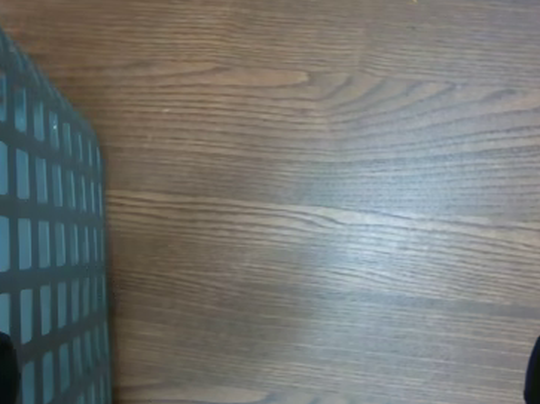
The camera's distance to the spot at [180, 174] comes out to 43.9 cm.
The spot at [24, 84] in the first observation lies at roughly 26.8 cm from the camera.
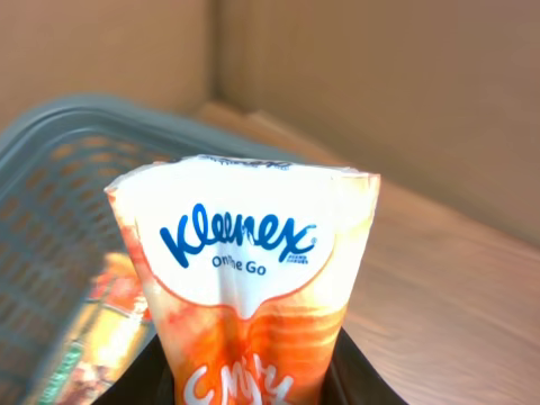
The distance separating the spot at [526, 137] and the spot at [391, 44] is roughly 22.1 cm.
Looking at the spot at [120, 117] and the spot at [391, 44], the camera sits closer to the spot at [120, 117].
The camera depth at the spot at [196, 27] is 62.5 cm.
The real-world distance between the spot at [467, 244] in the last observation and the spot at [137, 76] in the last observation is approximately 60.0 cm.
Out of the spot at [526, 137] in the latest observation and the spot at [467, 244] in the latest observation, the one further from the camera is the spot at [467, 244] in the latest observation.
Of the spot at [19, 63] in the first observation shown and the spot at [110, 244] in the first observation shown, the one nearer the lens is the spot at [19, 63] in the first observation shown.
